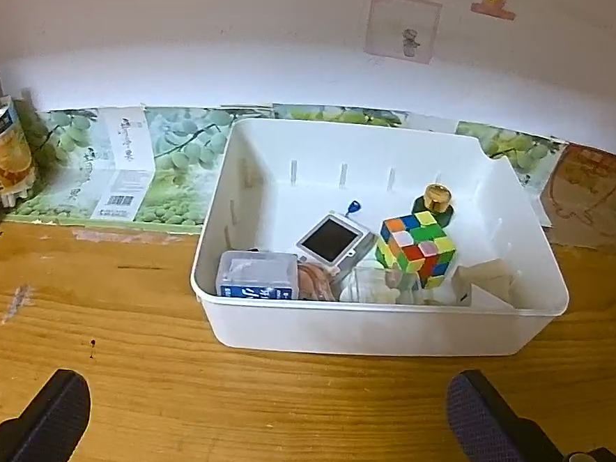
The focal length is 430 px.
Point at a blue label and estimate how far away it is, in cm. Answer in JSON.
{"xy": [256, 293], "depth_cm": 31.3}
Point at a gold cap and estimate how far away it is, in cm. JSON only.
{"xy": [433, 204], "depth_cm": 44.2}
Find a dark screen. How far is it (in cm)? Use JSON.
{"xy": [330, 239], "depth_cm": 42.2}
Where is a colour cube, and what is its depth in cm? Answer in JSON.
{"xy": [417, 248], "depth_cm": 37.3}
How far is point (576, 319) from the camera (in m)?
0.376
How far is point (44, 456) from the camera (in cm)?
7.4
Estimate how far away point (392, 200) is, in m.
0.496
